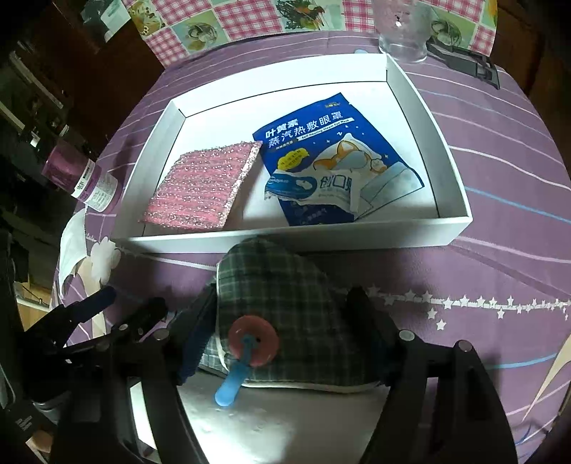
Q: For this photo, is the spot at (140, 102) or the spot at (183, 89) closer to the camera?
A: The spot at (183, 89).
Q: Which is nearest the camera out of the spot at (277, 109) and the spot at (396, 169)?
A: The spot at (396, 169).
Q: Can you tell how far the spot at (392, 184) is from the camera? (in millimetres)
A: About 134mm.
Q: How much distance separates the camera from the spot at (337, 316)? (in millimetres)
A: About 100mm.
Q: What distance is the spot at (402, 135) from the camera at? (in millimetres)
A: About 150mm.
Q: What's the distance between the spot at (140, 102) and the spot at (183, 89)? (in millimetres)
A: About 189mm.
